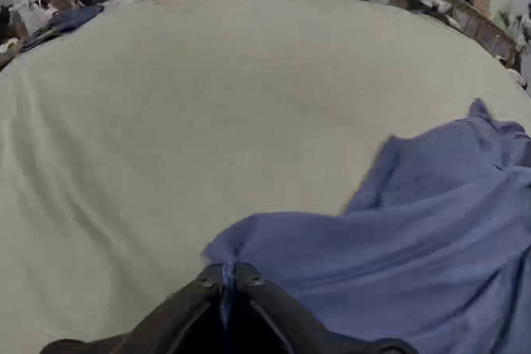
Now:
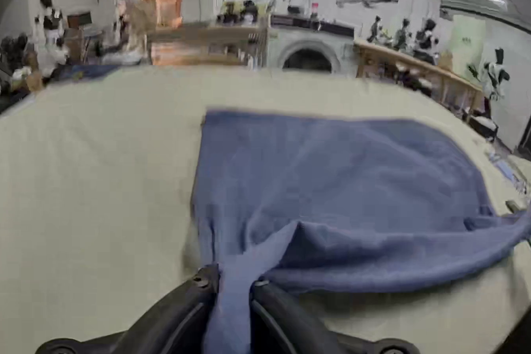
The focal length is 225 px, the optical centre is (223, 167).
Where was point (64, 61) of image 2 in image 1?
[53, 20]
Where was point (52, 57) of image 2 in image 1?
[39, 18]
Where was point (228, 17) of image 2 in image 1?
out of view
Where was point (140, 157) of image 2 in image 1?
[116, 198]
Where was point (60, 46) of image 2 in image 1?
[45, 5]
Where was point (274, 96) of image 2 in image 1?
[337, 30]
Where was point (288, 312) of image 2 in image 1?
on the gripper
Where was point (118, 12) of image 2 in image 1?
out of view
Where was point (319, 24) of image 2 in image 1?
out of view
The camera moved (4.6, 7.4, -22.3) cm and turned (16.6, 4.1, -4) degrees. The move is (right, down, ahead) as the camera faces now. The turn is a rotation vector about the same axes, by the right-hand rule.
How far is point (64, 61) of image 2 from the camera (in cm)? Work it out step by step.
Same point in image 1: (53, 20)
Lens distortion: too large to triangulate
Depth by eye ≈ 262.9 cm
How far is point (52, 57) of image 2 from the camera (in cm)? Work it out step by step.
Same point in image 1: (39, 18)
Lens distortion: too large to triangulate
Depth by eye ≈ 254.8 cm
